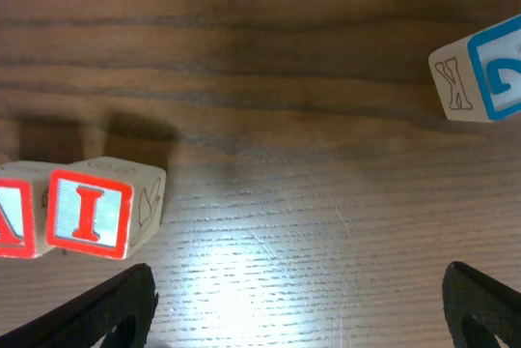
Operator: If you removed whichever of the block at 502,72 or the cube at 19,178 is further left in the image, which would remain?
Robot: The block
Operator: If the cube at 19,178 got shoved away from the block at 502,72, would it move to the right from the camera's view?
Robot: No
